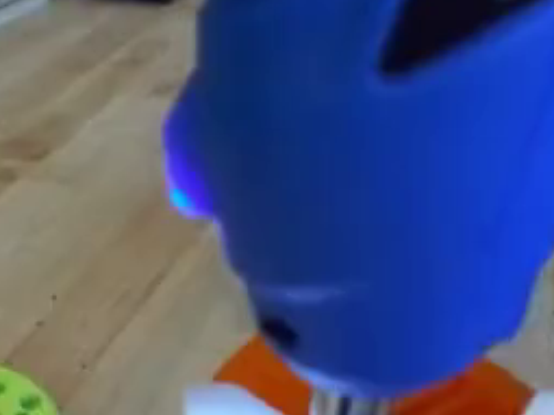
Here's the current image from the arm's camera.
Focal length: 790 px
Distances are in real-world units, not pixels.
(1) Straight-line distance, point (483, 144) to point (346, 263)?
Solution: about 17 millimetres
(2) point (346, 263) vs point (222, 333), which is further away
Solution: point (222, 333)
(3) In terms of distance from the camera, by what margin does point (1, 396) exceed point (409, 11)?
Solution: about 272 millimetres
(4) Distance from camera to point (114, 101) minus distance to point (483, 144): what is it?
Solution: about 573 millimetres
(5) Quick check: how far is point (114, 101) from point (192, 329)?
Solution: about 282 millimetres
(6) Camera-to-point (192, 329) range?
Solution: about 428 millimetres
